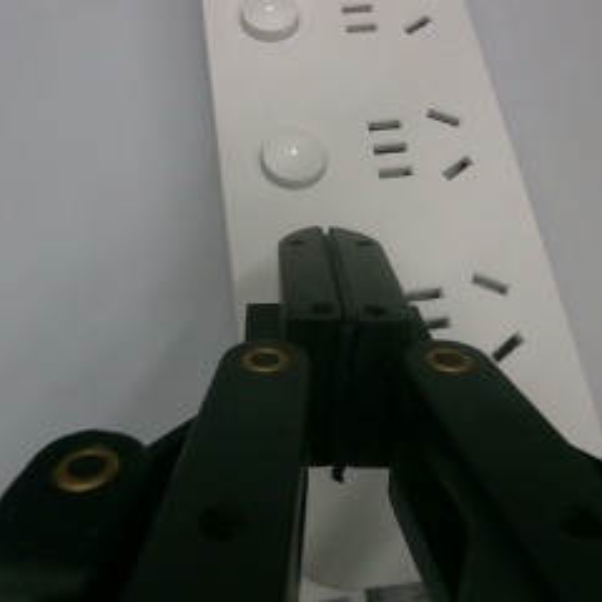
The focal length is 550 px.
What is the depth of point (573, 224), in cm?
15.6
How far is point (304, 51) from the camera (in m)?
0.14
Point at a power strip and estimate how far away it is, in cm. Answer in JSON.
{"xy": [410, 189], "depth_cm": 12.3}
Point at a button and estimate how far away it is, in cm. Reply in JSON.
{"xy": [294, 159], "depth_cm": 12.4}
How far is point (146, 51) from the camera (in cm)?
17.6
